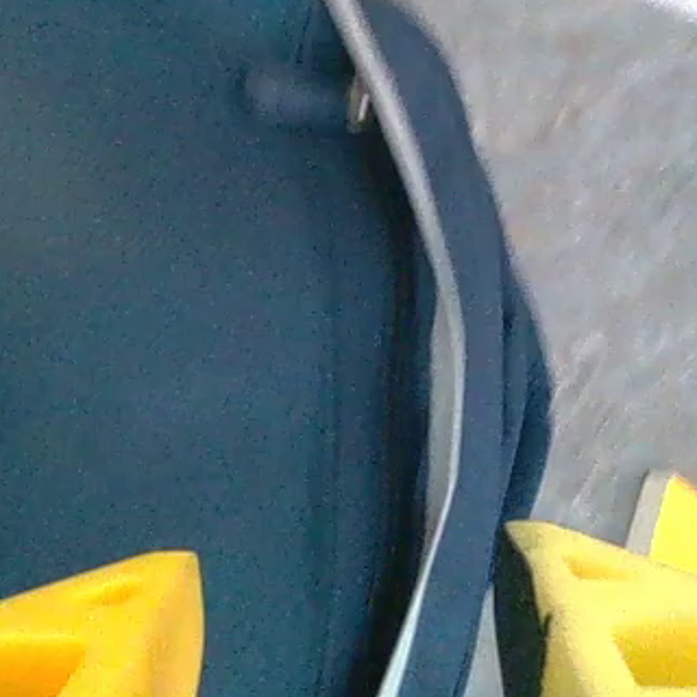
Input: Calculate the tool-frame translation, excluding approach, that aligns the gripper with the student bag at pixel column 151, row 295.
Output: left by 44 millimetres, then down by 21 millimetres
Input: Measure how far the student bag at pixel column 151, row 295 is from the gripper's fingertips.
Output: 111 millimetres
